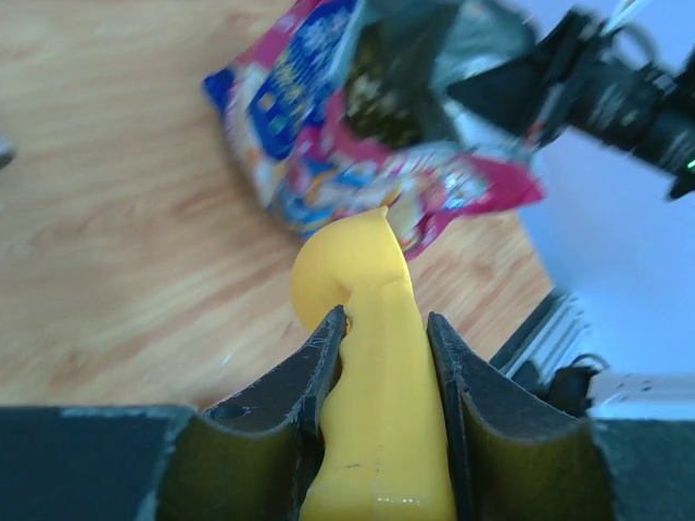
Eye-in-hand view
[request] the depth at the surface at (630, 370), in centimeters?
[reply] ~85.0 cm.
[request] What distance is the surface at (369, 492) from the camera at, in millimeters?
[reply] ~71 mm.
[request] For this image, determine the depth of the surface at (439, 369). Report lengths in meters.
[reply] ~0.109 m.
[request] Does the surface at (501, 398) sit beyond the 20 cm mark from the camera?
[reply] No.
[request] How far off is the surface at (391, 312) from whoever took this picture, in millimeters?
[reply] ~136 mm.
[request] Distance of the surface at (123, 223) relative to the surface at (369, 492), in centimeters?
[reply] ~43.3 cm.
